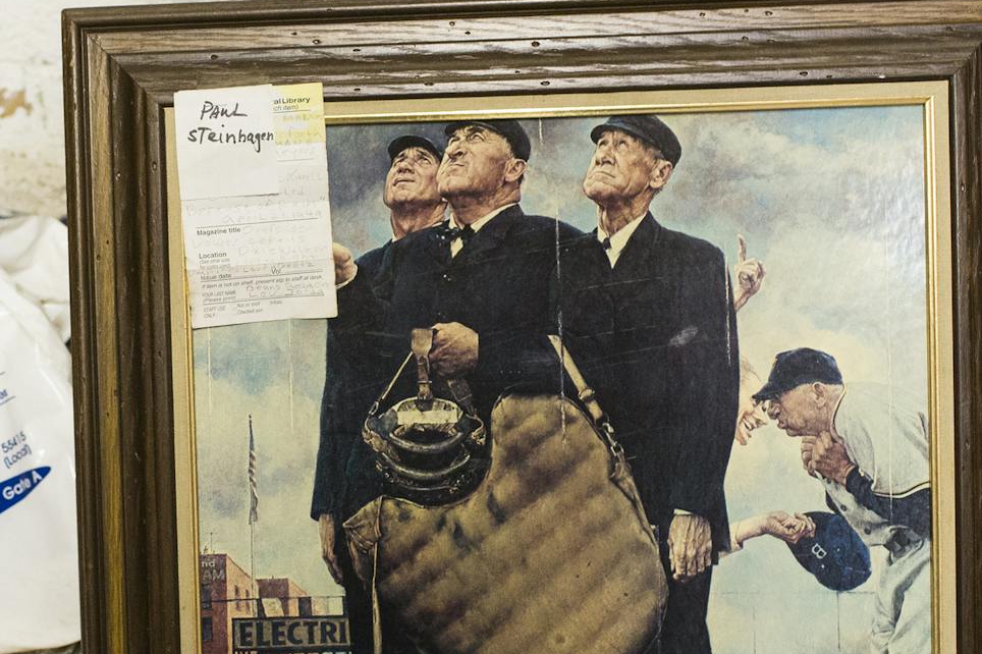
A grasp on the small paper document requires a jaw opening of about 0.091 m.
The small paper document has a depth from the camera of 0.876 m.
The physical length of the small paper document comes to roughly 0.145 m.
